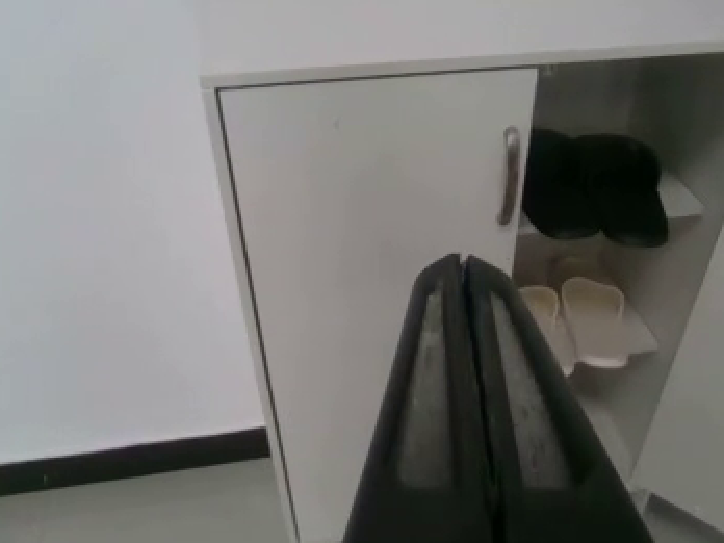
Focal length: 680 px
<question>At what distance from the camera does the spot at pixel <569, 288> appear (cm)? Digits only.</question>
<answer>84.9</answer>
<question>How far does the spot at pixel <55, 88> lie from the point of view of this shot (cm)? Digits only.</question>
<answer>72.4</answer>
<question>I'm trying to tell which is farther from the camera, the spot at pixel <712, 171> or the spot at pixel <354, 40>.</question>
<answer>spot at pixel <712, 171></answer>
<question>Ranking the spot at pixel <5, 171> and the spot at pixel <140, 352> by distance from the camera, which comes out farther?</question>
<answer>spot at pixel <140, 352></answer>
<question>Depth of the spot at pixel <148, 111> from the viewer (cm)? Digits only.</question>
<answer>74.7</answer>
